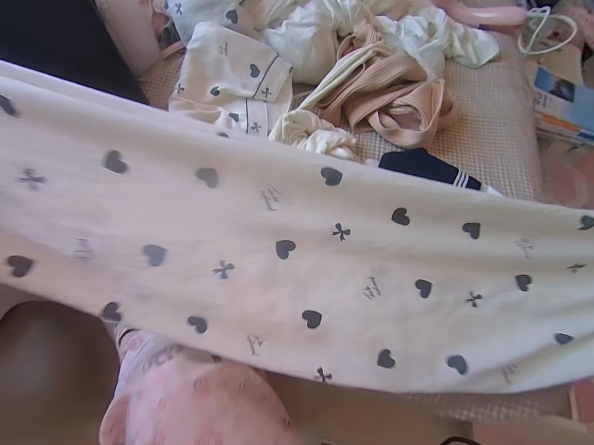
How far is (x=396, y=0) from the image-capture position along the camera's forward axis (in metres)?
0.613

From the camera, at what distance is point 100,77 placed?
496mm

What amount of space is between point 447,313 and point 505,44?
30.54 inches

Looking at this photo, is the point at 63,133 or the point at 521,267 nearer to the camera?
the point at 63,133

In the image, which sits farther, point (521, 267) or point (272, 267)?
point (521, 267)

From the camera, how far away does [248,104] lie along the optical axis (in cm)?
51.6

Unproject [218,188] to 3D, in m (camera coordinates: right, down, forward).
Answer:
(-0.081, -0.035, 0.272)

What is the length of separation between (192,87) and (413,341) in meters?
0.549

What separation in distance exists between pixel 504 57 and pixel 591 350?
701 millimetres

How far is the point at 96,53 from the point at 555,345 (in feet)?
2.688

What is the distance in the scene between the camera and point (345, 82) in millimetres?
522

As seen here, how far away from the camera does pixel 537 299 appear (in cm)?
32.8

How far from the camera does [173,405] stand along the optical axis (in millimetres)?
253

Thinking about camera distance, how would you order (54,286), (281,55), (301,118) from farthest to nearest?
(281,55)
(301,118)
(54,286)

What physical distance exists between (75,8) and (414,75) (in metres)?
0.606

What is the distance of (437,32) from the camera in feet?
2.076

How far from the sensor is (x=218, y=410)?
0.878 feet

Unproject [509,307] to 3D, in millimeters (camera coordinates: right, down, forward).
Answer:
(262, 104, 327)

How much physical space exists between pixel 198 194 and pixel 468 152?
1.847 ft

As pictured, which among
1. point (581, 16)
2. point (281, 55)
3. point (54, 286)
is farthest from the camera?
point (581, 16)

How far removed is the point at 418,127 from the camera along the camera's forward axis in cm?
52.6

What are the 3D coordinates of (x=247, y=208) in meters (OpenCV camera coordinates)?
(-0.052, -0.015, 0.279)

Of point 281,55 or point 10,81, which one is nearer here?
point 10,81
